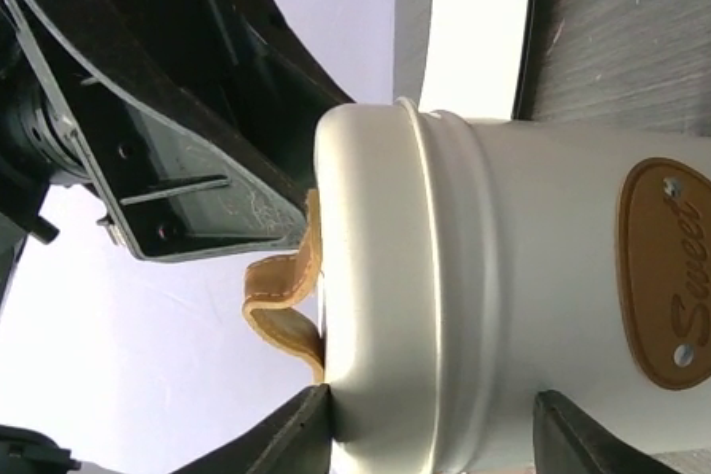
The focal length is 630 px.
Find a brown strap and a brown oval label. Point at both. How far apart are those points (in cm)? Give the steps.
Brown strap: at (280, 282), depth ≈ 15.5 cm
Brown oval label: at (686, 261), depth ≈ 14.7 cm
Offset in the image plane ≈ 9.8 cm
Depth offset = 15.5 − 14.7 = 0.8 cm
Distance = √(offset in the image plane² + depth offset²) = √(9.8² + 0.8²) = 9.8 cm
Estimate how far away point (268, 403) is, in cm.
86.9
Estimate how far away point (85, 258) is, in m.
0.757
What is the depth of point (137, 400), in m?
0.812
